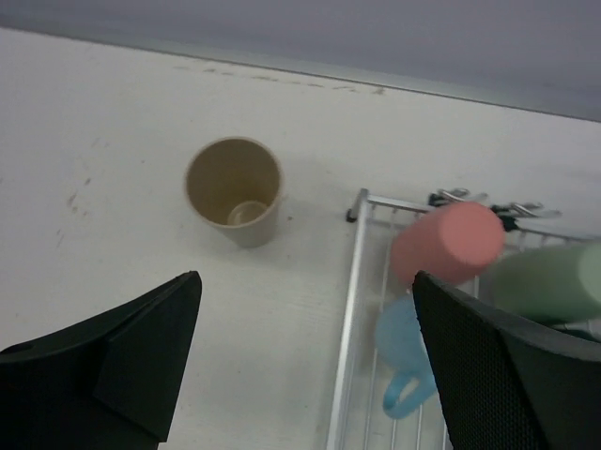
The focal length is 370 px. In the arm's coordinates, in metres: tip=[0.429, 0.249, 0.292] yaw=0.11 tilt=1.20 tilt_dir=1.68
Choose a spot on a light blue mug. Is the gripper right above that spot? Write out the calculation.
Light blue mug: at (401, 349)
Where the gripper would land: (306, 326)
Error right in the picture ~ 0.077 m
Error up in the picture ~ -0.026 m
Picture right, in the arm's axes = (cos(yaw), sin(yaw)) = (cos(0.11), sin(0.11)) = (0.994, 0.110)
Picture up, in the arm's axes = (-sin(yaw), cos(yaw)) = (-0.110, 0.994)
Move = error right * picture right + error up * picture up = 0.077 * (0.994, 0.110) + (-0.026) * (-0.110, 0.994) = (0.079, -0.017) m
New position = tip + move = (0.429, 0.249) + (0.079, -0.017) = (0.508, 0.232) m
Length of the move = sqrt(0.079**2 + (-0.017)**2) = 0.081 m
Lined up (within 0.02 m)? 0.081 >= 0.02, so no
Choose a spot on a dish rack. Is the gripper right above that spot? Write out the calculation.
Dish rack: at (360, 426)
Where the gripper would land: (306, 326)
Error right in the picture ~ 0.057 m
Error up in the picture ~ -0.102 m
Picture right, in the arm's axes = (cos(yaw), sin(yaw)) = (cos(0.11), sin(0.11)) = (0.994, 0.110)
Picture up, in the arm's axes = (-sin(yaw), cos(yaw)) = (-0.110, 0.994)
Move = error right * picture right + error up * picture up = 0.057 * (0.994, 0.110) + (-0.102) * (-0.110, 0.994) = (0.068, -0.095) m
New position = tip + move = (0.429, 0.249) + (0.068, -0.095) = (0.497, 0.154) m
Length of the move = sqrt(0.068**2 + (-0.095)**2) = 0.117 m
Lined up (within 0.02 m)? 0.117 >= 0.02, so no
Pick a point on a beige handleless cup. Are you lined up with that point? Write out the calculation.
Beige handleless cup: at (235, 180)
Where the gripper would land: (306, 326)
Error right in the picture ~ -0.076 m
Error up in the picture ~ 0.144 m
Picture right, in the arm's axes = (cos(yaw), sin(yaw)) = (cos(0.11), sin(0.11)) = (0.994, 0.110)
Picture up, in the arm's axes = (-sin(yaw), cos(yaw)) = (-0.110, 0.994)
Move = error right * picture right + error up * picture up = -0.076 * (0.994, 0.110) + 0.144 * (-0.110, 0.994) = (-0.091, 0.135) m
New position = tip + move = (0.429, 0.249) + (-0.091, 0.135) = (0.338, 0.384) m
Length of the move = sqrt((-0.091)**2 + 0.135**2) = 0.163 m
Lined up (within 0.02 m)? 0.163 >= 0.02, so no
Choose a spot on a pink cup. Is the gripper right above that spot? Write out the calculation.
Pink cup: at (452, 244)
Where the gripper would land: (306, 326)
Error right in the picture ~ 0.112 m
Error up in the picture ~ 0.051 m
Picture right, in the arm's axes = (cos(yaw), sin(yaw)) = (cos(0.11), sin(0.11)) = (0.994, 0.110)
Picture up, in the arm's axes = (-sin(yaw), cos(yaw)) = (-0.110, 0.994)
Move = error right * picture right + error up * picture up = 0.112 * (0.994, 0.110) + 0.051 * (-0.110, 0.994) = (0.106, 0.063) m
New position = tip + move = (0.429, 0.249) + (0.106, 0.063) = (0.535, 0.312) m
Length of the move = sqrt(0.106**2 + 0.063**2) = 0.123 m
Lined up (within 0.02 m)? 0.123 >= 0.02, so no
